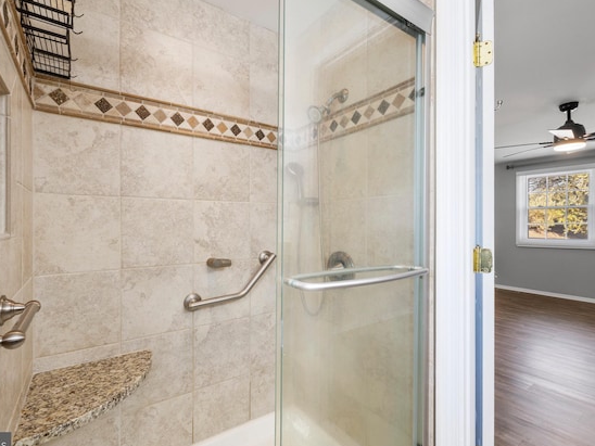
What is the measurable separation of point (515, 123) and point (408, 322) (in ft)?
11.9

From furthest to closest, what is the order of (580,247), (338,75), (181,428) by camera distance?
(580,247)
(181,428)
(338,75)

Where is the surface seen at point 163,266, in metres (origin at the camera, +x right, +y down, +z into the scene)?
(-0.67, 0.22, 1.50)

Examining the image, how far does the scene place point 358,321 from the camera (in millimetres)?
1125

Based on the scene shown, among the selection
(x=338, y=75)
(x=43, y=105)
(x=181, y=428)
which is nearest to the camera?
(x=338, y=75)

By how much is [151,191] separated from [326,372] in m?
1.13

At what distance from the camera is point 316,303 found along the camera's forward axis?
98 centimetres

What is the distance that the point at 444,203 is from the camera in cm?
117

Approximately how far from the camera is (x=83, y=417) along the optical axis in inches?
37.9

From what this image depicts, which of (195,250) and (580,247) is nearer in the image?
(195,250)

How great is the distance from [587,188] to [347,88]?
19.6 feet

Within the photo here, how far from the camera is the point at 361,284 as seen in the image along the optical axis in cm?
104

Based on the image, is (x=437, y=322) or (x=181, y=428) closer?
(x=437, y=322)

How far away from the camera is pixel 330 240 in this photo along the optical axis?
1.02m

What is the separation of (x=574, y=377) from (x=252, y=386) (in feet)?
8.82

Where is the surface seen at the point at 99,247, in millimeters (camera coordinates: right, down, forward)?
(-887, 112, 1329)

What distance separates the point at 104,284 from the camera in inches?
52.8

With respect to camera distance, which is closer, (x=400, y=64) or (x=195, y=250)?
(x=400, y=64)

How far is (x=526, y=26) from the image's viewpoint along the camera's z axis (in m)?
1.98

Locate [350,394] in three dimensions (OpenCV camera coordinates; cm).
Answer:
(18, 61, 109)

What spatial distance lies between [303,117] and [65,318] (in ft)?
4.18

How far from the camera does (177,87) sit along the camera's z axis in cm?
154

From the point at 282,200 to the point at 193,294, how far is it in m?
0.98
